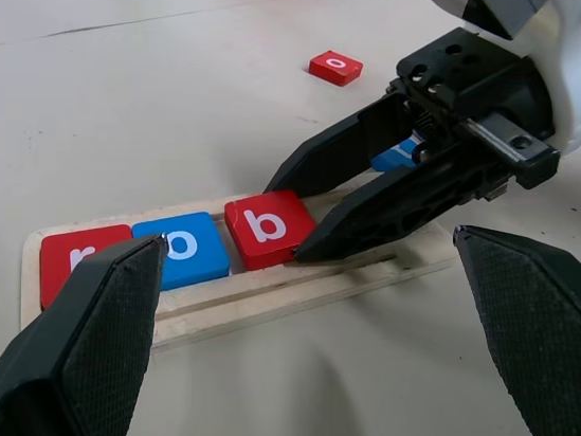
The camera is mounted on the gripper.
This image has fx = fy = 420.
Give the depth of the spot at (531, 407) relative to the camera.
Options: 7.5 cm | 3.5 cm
7.5 cm
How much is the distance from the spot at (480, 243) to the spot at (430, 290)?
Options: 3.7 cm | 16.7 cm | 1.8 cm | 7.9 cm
7.9 cm
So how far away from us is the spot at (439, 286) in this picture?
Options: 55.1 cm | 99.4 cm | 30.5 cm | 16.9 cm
16.9 cm
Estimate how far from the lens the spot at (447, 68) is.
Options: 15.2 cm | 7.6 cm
15.2 cm
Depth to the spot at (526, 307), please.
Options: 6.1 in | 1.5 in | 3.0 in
3.0 in
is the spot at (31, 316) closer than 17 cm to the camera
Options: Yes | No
Yes
